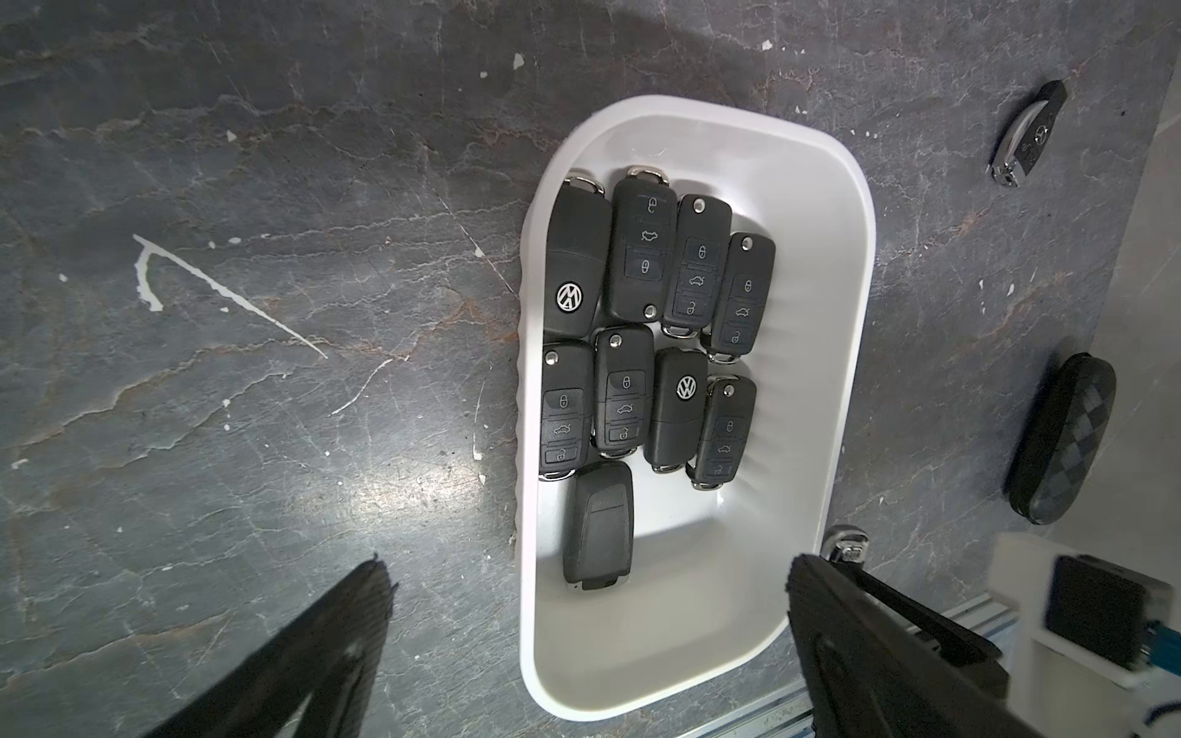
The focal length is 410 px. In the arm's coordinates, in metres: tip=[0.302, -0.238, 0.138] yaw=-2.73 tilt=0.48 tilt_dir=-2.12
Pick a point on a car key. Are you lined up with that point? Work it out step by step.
Car key: at (678, 393)
Where the gripper would land: (526, 473)
Error right in the picture ≈ 0.097 m
Error up in the picture ≈ 0.005 m
Picture right, in the arm's axes = (cos(yaw), sin(yaw)) = (cos(-2.73), sin(-2.73)) = (-0.916, -0.400)
Picture up, in the arm's axes = (-sin(yaw), cos(yaw)) = (0.400, -0.916)
Move = error right * picture right + error up * picture up = 0.097 * (-0.916, -0.400) + 0.005 * (0.400, -0.916) = (-0.087, -0.043) m
Target = tip + move = (0.302, -0.238) + (-0.087, -0.043) = (0.215, -0.281) m
Length of the move = sqrt((-0.087)^2 + (-0.043)^2) = 0.097 m
Lined up (within 0.02 m)? 0.097 >= 0.02, so no
